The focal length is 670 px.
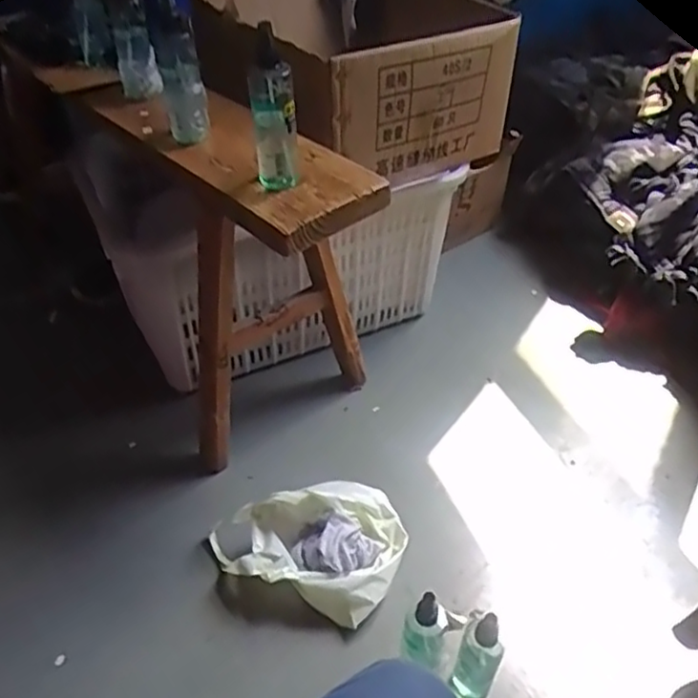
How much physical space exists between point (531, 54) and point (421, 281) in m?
0.68

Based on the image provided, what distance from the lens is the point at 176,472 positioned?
115.5cm

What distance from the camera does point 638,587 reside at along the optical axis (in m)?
0.99

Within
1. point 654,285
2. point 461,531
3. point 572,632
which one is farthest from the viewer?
point 654,285

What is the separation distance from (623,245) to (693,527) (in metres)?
0.53

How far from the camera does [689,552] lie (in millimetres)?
1026

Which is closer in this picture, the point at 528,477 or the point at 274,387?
the point at 528,477

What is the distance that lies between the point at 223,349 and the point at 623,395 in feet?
2.51

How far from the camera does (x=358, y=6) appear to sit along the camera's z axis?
1.35m

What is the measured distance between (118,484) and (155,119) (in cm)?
60.9

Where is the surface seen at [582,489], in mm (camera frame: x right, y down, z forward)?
(389, 234, 1121)

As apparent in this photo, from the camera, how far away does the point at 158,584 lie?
3.443 feet

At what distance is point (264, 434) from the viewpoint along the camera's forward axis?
3.969ft

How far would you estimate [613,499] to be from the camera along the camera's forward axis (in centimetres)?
110.5

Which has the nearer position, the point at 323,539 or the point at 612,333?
the point at 323,539

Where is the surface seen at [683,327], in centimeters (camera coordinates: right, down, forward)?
(64.3, -4.0, 129.2)

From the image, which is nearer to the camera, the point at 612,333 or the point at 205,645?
the point at 205,645

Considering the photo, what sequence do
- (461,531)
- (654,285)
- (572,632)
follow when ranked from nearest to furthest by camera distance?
(572,632)
(461,531)
(654,285)

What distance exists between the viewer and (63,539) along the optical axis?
3.617 feet

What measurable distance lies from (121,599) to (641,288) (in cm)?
111.4

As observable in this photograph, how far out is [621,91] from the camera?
146.7 centimetres

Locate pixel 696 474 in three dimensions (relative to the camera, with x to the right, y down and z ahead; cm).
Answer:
(59.2, 21.3, 114.7)

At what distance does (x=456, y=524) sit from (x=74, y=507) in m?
0.64
